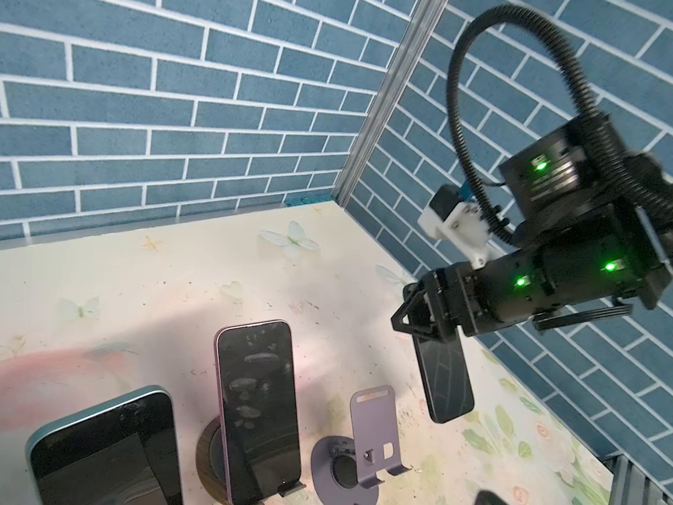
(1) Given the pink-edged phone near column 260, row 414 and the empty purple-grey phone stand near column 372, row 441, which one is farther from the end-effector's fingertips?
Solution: The empty purple-grey phone stand.
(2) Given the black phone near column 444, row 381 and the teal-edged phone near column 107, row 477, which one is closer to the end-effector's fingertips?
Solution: The teal-edged phone.
